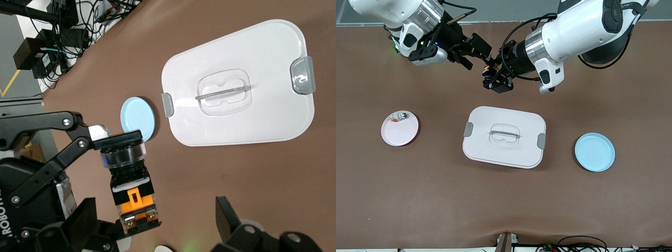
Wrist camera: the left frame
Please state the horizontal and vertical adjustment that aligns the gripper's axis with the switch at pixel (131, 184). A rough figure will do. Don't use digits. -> eighteen millimetres left, sixteen millimetres up
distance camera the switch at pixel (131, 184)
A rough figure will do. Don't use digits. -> one hundred fifty-six millimetres
